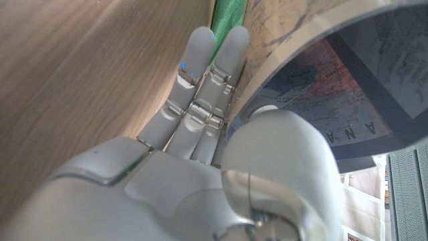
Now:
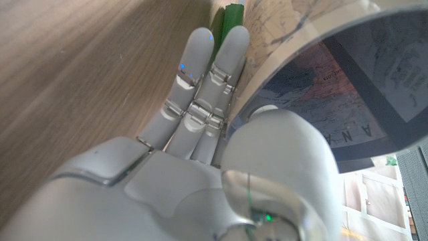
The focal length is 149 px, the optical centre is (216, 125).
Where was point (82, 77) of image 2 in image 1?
[111, 26]
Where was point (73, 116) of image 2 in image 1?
[105, 59]
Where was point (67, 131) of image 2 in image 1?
[102, 70]
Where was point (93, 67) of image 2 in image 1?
[119, 20]
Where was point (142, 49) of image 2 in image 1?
[155, 9]
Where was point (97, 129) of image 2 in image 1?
[121, 74]
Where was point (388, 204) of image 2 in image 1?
[369, 178]
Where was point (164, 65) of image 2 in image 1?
[173, 28]
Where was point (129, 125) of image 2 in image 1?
[143, 77]
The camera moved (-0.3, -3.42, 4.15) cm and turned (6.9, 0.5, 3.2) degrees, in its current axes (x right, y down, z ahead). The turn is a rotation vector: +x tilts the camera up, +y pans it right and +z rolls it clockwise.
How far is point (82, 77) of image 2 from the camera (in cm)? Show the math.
In image 1: (111, 26)
Lens distortion: small, but non-square pixels can throw off triangulation
Depth ≈ 13.2 cm
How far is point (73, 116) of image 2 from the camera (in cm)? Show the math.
In image 1: (105, 59)
Lens distortion: small, but non-square pixels can throw off triangulation
Depth ≈ 13.0 cm
